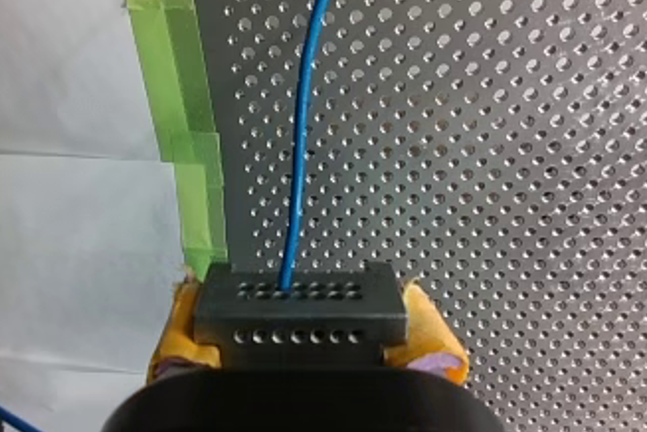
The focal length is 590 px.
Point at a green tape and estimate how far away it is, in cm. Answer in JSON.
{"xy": [177, 66], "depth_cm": 45.0}
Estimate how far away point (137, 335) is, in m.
0.591
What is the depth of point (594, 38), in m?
0.401
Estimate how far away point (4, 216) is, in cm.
55.0
